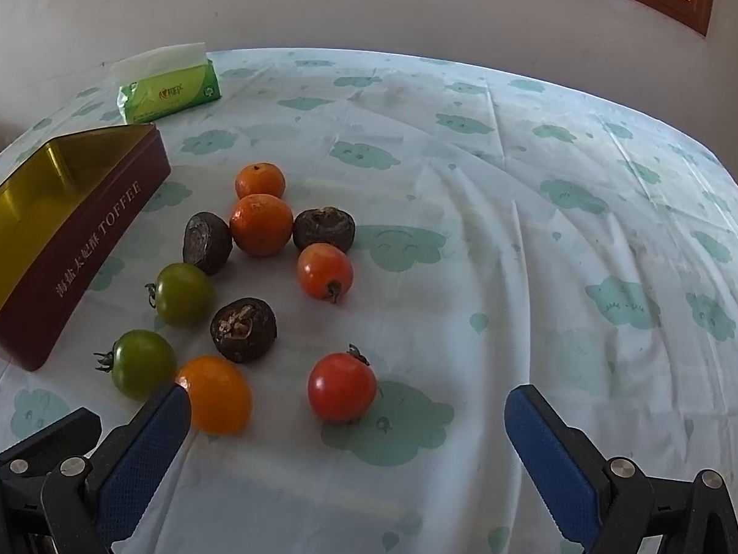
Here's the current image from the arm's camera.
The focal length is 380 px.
Quick one: tapping the red tomato seen at column 343, row 385 to move it nearer the green tissue pack. right or left side, as seen in the image?
A: left
B: right
Answer: B
To spot the green tomato seen at column 183, row 294 near the beginning of an edge-to-edge sweep of the photo, should the sweep begin at the left or right edge?
A: right
B: left
Answer: B
If the arm picks up the green tissue pack and sets it down on the red tomato seen at column 343, row 385, is its sideways motion in the image rightward?
A: yes
B: no
Answer: A
From a fixed spot the same distance from both, which of the red tomato seen at column 343, row 385 or the green tissue pack would need more zoom to fill the frame?
A: the red tomato
B: the green tissue pack
Answer: A
Would the red tomato seen at column 343, row 385 overhang the gripper less than the green tissue pack does?
A: no
B: yes
Answer: B
Does `assert z(the green tissue pack) <= z(the red tomato seen at column 343, row 385)` pass, with z the distance along the camera's optical axis?
A: no
B: yes
Answer: A
